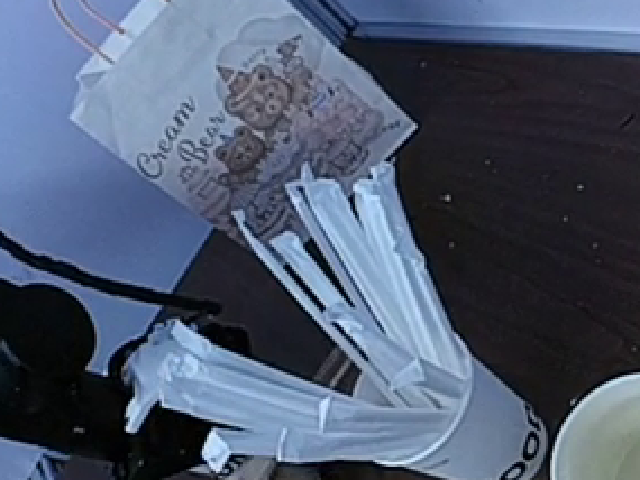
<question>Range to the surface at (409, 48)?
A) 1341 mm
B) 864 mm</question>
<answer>B)</answer>
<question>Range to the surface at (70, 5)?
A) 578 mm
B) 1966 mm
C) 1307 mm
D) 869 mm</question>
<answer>D)</answer>
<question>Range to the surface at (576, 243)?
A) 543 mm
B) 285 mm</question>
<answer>A)</answer>
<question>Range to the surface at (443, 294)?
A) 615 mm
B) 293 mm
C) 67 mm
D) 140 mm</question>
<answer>A)</answer>
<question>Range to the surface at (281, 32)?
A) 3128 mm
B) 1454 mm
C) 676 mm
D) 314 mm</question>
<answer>C)</answer>
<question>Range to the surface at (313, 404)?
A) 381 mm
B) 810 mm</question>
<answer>A)</answer>
